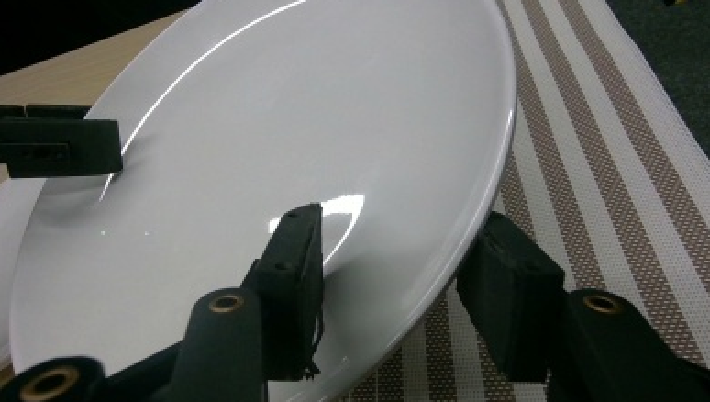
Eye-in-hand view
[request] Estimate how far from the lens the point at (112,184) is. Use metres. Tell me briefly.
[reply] 0.179 metres or so.
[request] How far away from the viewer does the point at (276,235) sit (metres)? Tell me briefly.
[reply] 0.082 metres or so.
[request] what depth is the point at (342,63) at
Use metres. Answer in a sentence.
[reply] It's about 0.150 metres away.
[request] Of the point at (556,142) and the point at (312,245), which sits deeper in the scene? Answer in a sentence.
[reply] The point at (556,142) is further away.
